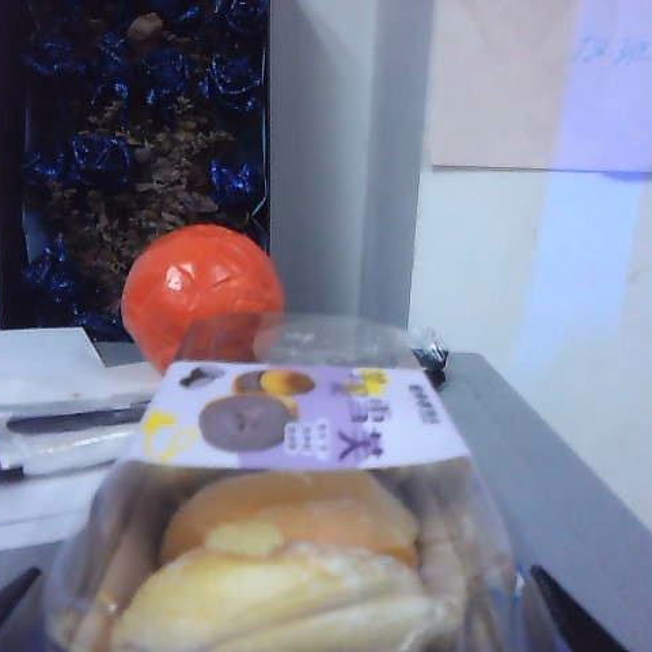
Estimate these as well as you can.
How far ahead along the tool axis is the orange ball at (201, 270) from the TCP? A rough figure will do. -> Approx. 7 inches.
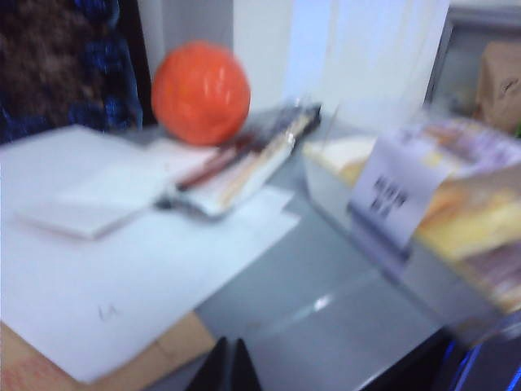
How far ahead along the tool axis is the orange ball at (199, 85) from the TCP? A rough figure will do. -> Approx. 8 inches.
